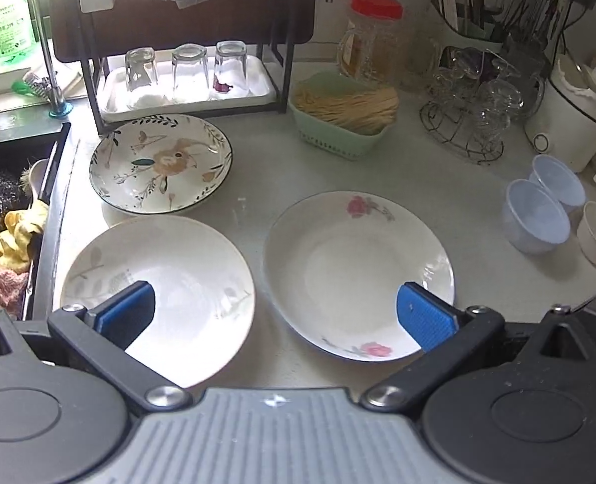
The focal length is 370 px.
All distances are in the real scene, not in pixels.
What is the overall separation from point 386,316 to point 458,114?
462mm

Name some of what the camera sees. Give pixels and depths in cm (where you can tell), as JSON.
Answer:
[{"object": "rose-patterned white plate", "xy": [358, 275], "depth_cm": 40.1}, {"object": "faint-leaf white plate", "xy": [160, 285]}, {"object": "white appliance", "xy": [577, 115], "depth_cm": 50.6}, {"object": "red-lidded jar", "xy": [373, 35], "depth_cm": 50.2}]

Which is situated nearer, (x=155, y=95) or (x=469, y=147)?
(x=155, y=95)

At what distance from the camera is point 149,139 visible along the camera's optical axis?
0.48m

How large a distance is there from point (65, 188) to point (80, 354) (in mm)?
441

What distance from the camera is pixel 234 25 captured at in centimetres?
49.3

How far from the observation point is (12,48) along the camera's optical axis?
47.5 centimetres

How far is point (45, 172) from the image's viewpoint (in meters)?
0.44

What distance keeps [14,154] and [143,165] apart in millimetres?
263

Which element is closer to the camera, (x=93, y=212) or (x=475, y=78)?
(x=93, y=212)

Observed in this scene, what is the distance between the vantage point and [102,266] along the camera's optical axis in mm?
345

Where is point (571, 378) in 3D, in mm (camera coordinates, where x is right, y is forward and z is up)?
(57, 59, -30)

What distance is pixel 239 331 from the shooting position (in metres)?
0.32

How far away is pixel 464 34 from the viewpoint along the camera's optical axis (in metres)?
0.57

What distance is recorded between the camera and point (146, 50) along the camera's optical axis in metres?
0.47

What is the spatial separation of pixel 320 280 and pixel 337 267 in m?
0.03

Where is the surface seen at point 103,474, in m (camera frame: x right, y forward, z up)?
(-0.026, 0.040, -0.034)

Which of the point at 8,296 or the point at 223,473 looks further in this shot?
the point at 8,296
